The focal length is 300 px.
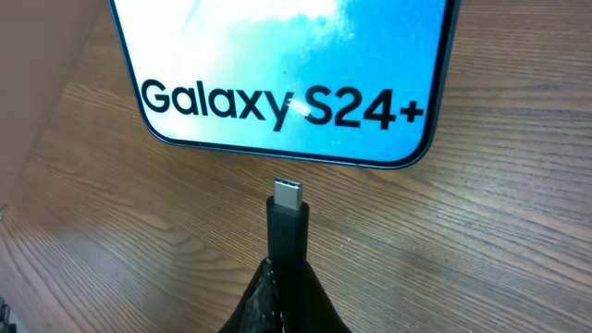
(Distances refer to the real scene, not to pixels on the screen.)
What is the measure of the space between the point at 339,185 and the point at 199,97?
10.88 inches

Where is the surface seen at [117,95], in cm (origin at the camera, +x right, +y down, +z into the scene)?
(-33.1, -13.1, 56.2)

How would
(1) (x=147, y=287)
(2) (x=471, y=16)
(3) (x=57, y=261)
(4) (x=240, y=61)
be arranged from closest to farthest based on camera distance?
(4) (x=240, y=61)
(2) (x=471, y=16)
(1) (x=147, y=287)
(3) (x=57, y=261)

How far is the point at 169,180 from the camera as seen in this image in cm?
44.9

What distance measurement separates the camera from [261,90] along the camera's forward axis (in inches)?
2.68

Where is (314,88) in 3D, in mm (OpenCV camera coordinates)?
(5, -16, 64)

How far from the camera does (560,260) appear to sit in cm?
24.2

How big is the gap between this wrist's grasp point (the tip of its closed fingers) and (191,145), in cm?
5.1

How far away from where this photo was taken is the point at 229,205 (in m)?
0.392

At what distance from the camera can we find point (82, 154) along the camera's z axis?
0.563m

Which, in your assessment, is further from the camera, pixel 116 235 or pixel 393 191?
pixel 116 235

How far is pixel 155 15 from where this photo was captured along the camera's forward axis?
6.8 centimetres

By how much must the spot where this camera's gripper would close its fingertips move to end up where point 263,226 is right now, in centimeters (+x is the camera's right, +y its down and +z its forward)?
(-3.6, 3.9, 27.0)

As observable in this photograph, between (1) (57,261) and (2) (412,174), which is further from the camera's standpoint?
(1) (57,261)

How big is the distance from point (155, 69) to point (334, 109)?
4.5 cm

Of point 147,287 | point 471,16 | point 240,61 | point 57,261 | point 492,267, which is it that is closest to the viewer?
point 240,61

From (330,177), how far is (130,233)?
0.325 meters

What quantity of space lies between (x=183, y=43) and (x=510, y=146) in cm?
30.8

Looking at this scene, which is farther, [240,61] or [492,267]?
[492,267]

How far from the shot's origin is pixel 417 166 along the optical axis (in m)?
0.307

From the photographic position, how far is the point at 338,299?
30.7 centimetres

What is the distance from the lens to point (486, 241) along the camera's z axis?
26.6 cm

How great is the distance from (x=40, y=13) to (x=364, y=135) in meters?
0.806

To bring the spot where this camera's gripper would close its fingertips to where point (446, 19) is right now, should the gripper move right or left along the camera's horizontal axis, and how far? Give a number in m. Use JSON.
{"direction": "right", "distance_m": 0.027}

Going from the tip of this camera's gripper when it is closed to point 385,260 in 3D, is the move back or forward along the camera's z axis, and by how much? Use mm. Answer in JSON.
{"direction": "forward", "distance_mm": 202}

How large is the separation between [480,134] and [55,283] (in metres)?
0.661

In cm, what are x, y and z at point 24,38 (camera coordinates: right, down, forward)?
(-53.6, -25.3, 59.3)
